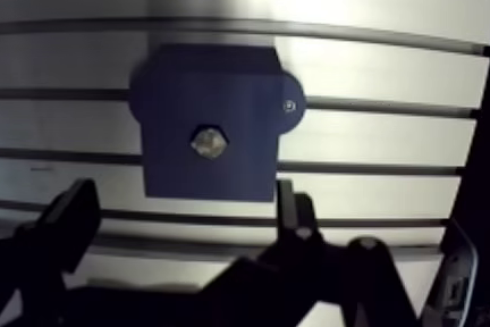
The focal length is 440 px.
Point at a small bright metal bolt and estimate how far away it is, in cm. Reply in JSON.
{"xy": [209, 141], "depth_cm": 22.8}
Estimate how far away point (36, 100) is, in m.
0.288
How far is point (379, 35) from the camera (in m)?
0.286
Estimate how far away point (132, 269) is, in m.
0.340
